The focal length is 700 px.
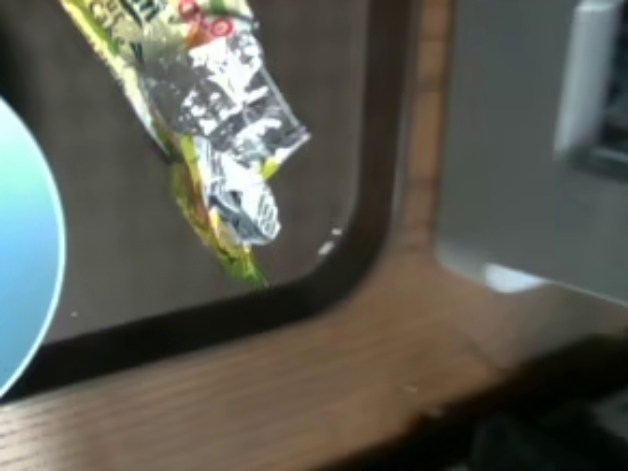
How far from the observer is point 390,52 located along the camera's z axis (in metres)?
0.28

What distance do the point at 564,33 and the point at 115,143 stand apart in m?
0.17

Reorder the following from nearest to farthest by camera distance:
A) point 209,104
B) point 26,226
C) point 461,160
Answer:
point 26,226 < point 209,104 < point 461,160

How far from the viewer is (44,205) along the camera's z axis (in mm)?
178

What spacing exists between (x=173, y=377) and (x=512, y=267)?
0.487 ft

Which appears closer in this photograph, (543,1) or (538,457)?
(538,457)

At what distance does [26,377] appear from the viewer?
0.24 m

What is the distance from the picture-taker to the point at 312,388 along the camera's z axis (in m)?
0.33

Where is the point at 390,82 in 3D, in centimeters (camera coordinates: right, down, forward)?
(2.9, -6.1, 28.1)

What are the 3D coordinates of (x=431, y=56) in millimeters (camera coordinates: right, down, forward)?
(49, -76, 304)

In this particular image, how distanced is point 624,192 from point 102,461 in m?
0.22

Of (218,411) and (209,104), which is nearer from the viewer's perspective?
(209,104)

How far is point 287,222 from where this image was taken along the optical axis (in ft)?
0.94

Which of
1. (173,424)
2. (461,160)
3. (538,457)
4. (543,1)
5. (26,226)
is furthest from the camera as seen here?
(461,160)

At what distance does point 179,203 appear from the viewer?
0.25m

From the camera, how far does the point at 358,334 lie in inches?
13.25

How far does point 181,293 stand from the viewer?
0.880 ft

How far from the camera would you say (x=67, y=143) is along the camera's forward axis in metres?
0.22

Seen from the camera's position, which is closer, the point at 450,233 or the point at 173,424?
the point at 173,424

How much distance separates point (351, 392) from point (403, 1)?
0.18 metres

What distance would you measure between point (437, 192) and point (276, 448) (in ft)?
0.46

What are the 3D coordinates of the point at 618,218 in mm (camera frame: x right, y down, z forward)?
(107, -7, 265)

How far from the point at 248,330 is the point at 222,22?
0.402 feet
